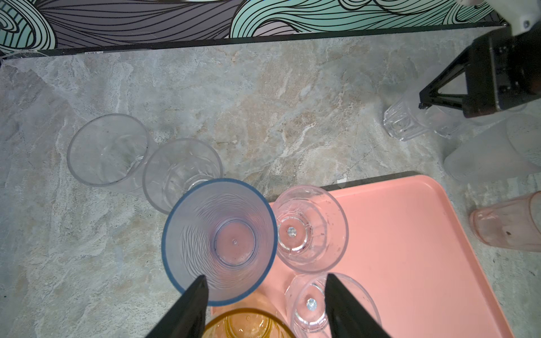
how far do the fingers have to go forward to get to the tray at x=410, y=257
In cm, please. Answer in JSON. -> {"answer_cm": 13.5}
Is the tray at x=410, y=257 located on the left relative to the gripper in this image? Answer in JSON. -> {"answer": false}
